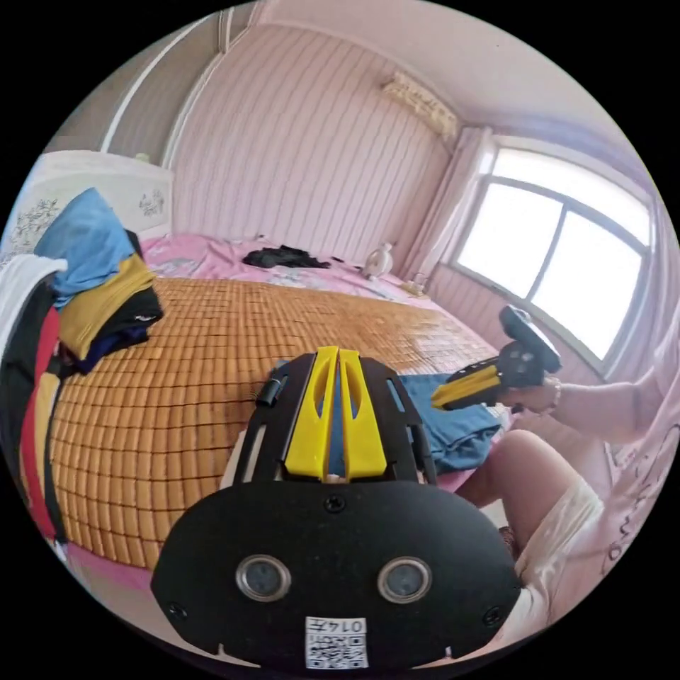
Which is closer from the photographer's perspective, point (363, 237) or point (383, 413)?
point (383, 413)

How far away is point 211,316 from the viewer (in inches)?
21.13

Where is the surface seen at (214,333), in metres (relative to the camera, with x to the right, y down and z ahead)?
(-0.347, -0.039, 0.480)

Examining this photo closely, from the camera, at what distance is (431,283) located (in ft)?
8.04

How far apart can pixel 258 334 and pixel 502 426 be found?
0.90 metres

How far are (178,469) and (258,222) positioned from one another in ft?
6.93

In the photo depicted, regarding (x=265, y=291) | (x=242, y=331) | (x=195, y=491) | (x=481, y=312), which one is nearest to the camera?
(x=195, y=491)

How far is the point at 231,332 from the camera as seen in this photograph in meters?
0.51

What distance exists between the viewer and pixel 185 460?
8.65 inches

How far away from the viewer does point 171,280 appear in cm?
63.7

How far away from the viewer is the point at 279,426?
73 mm

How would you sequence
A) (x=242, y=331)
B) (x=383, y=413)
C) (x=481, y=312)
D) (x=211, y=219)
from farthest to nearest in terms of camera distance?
(x=481, y=312)
(x=211, y=219)
(x=242, y=331)
(x=383, y=413)

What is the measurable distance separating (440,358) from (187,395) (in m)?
0.91

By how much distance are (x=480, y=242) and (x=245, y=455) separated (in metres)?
3.00

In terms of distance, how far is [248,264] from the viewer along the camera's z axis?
1045mm

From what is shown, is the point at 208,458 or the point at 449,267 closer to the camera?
the point at 208,458

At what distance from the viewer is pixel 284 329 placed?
60.4cm

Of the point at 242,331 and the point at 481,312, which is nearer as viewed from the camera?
the point at 242,331

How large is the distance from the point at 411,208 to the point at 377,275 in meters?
1.47

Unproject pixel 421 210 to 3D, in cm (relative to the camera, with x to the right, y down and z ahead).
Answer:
(108.6, -185.6, 222.1)

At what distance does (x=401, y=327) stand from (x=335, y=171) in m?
1.88

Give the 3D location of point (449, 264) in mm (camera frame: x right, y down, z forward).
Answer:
(1437, -1107, 2320)

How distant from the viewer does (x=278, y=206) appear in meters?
1.64
